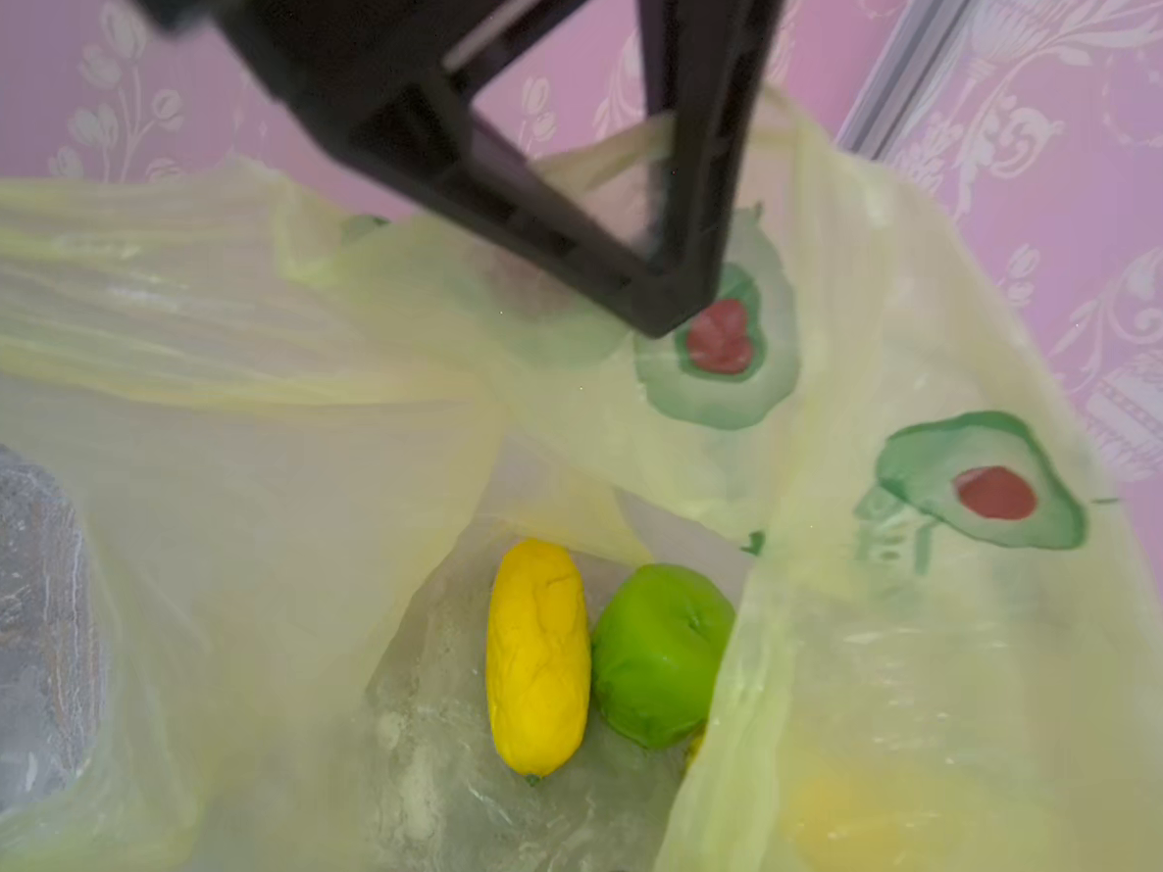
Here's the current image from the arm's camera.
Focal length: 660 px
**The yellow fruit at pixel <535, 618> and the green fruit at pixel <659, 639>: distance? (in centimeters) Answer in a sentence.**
The direct distance between the yellow fruit at pixel <535, 618> and the green fruit at pixel <659, 639> works out to 5.6 centimetres.

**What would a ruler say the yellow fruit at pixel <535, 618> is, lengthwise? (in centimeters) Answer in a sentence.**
Judging from the image, the yellow fruit at pixel <535, 618> is about 11.3 centimetres long.

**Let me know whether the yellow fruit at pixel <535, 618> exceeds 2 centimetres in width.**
Yes.

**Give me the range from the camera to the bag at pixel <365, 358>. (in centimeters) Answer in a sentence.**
The camera is separated from the bag at pixel <365, 358> by 13.1 centimetres.

